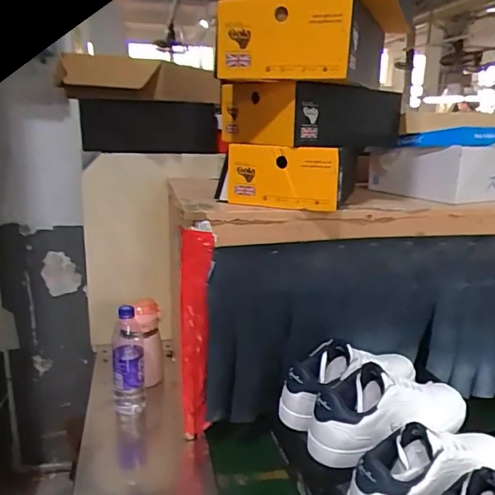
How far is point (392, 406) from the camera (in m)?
0.714
